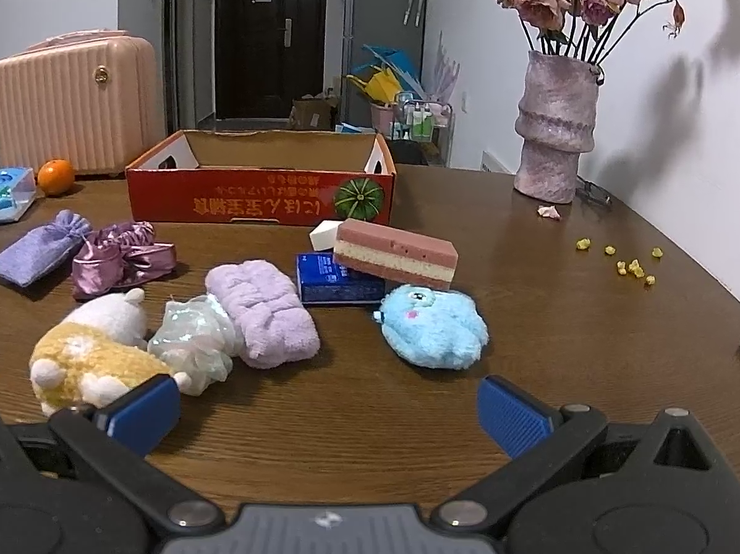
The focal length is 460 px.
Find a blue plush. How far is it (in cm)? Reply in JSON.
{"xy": [433, 327], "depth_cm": 32.9}
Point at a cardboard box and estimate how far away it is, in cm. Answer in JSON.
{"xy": [199, 177], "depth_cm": 52.6}
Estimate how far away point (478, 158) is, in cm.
176.7
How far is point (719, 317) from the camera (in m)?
0.406
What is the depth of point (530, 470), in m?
0.066
